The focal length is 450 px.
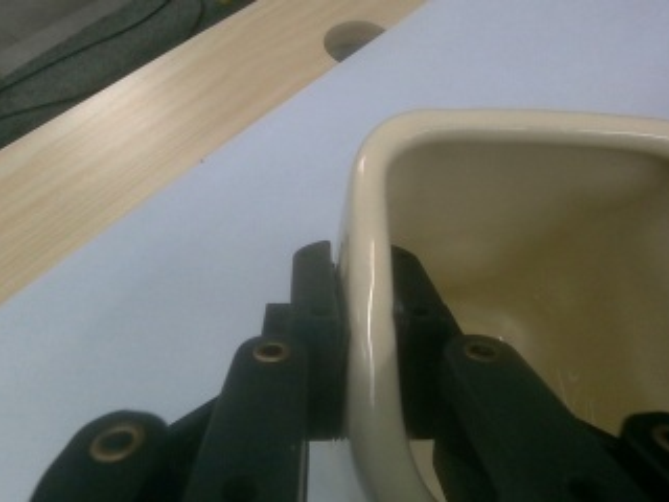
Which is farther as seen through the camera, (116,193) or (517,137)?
(116,193)

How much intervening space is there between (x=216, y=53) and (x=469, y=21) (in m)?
0.164

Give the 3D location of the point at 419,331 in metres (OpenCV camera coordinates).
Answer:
(0.015, 0.014, 0.081)

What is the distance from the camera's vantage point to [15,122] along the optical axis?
1.065 m

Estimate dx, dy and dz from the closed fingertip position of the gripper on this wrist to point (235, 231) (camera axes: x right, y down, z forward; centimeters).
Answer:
(-4.8, -1.5, 9.0)

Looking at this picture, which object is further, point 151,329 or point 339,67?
point 339,67

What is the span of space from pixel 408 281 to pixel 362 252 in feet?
0.040

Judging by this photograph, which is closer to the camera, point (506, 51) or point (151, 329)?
point (151, 329)

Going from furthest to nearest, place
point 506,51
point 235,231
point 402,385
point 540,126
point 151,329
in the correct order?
point 506,51
point 235,231
point 151,329
point 540,126
point 402,385

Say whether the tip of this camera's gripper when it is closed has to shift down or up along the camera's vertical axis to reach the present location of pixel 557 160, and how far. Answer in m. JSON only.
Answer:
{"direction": "up", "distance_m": 0.028}

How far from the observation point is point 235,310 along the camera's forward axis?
185 millimetres

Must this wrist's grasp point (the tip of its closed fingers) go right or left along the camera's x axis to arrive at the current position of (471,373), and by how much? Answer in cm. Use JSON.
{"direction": "right", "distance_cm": 1.7}

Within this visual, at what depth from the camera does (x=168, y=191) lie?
8.28 inches

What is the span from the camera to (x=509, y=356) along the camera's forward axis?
72 mm

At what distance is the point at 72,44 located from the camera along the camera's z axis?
1.213 meters

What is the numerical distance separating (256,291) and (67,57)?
1336 millimetres

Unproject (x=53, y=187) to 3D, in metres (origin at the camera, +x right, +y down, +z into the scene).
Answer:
(-0.151, -0.034, 0.233)

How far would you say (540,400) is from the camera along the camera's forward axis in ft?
0.205

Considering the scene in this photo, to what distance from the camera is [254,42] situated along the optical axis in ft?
0.984

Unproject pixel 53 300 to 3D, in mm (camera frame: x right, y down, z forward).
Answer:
(-117, 20, 180)

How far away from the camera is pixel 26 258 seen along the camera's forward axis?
0.214 meters

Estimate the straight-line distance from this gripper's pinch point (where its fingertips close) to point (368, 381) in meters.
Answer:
0.040

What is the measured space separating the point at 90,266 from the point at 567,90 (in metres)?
0.273

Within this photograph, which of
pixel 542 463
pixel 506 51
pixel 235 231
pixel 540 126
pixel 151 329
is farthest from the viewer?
pixel 506 51

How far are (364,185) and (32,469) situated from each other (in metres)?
0.152

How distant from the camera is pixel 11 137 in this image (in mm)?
1042

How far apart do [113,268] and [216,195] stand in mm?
56
